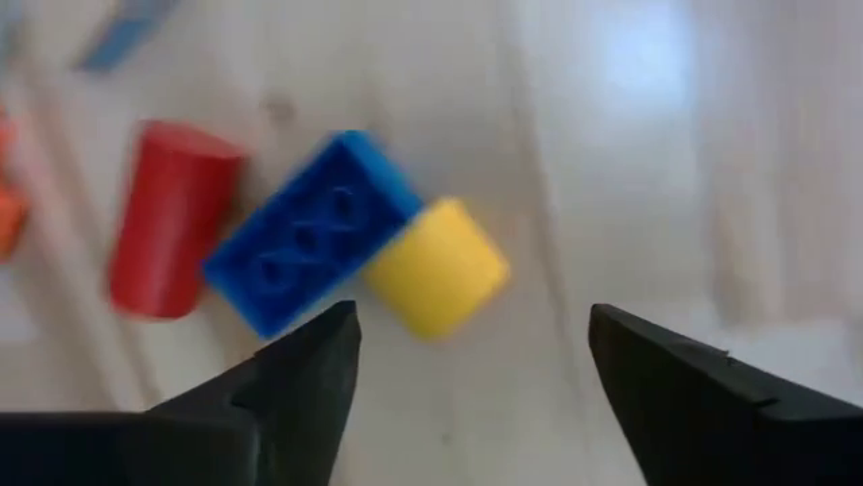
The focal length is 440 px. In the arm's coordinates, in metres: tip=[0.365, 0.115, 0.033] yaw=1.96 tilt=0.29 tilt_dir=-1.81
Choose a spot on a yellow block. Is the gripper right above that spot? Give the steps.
Yellow block: at (434, 267)
Where the gripper would land: (486, 301)
Offset right in the picture: about -0.015 m
Offset up in the picture: about 0.009 m
Picture right, in the arm's axes = (cos(yaw), sin(yaw)) = (cos(1.96), sin(1.96)) = (-0.379, 0.925)
Picture up, in the arm's axes = (-sin(yaw), cos(yaw)) = (-0.925, -0.379)
Move = offset right * picture right + offset up * picture up = -0.015 * (-0.379, 0.925) + 0.009 * (-0.925, -0.379) = (-0.003, -0.017) m
Goal = tip + move = (0.365, 0.115) + (-0.003, -0.017) = (0.362, 0.098) m
Length of the move = sqrt((-0.003)^2 + (-0.017)^2) = 0.017 m
Lined up (within 0.02 m)? 0.017 < 0.02, so yes
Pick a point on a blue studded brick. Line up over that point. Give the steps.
Blue studded brick: at (313, 250)
Where the gripper would land: (486, 301)
Offset right in the picture: about -0.050 m
Offset up in the picture: about 0.012 m
Picture right, in the arm's axes = (cos(yaw), sin(yaw)) = (cos(1.96), sin(1.96)) = (-0.379, 0.925)
Picture up, in the arm's axes = (-sin(yaw), cos(yaw)) = (-0.925, -0.379)
Move = offset right * picture right + offset up * picture up = -0.050 * (-0.379, 0.925) + 0.012 * (-0.925, -0.379) = (0.008, -0.051) m
Goal = tip + move = (0.365, 0.115) + (0.008, -0.051) = (0.373, 0.064) m
Length of the move = sqrt(0.008^2 + (-0.051)^2) = 0.052 m
Lined up already (within 0.02 m)? 0.052 >= 0.02, so no
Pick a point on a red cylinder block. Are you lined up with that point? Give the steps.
Red cylinder block: at (170, 215)
Where the gripper would land: (486, 301)
Offset right in the picture: about -0.094 m
Offset up in the picture: about 0.022 m
Picture right, in the arm's axes = (cos(yaw), sin(yaw)) = (cos(1.96), sin(1.96)) = (-0.379, 0.925)
Picture up, in the arm's axes = (-sin(yaw), cos(yaw)) = (-0.925, -0.379)
Move = offset right * picture right + offset up * picture up = -0.094 * (-0.379, 0.925) + 0.022 * (-0.925, -0.379) = (0.015, -0.095) m
Goal = tip + move = (0.365, 0.115) + (0.015, -0.095) = (0.380, 0.020) m
Length of the move = sqrt(0.015^2 + (-0.095)^2) = 0.096 m
Lined up (within 0.02 m)? 0.096 >= 0.02, so no
